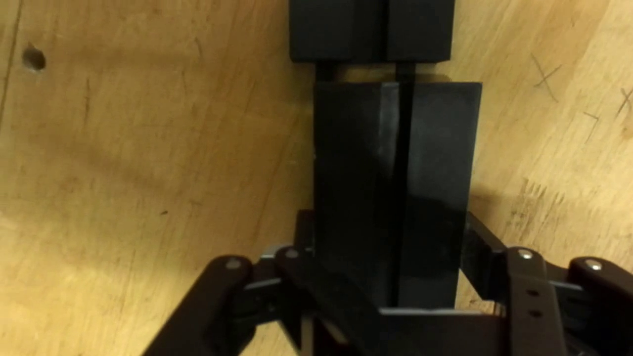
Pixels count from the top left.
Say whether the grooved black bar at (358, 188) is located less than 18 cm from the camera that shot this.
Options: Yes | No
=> Yes
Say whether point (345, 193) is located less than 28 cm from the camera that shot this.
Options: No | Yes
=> Yes
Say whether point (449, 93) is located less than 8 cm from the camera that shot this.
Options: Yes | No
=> No
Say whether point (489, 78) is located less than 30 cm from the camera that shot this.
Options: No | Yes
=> Yes
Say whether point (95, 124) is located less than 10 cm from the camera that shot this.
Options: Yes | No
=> No
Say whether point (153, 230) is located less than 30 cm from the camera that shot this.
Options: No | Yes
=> Yes
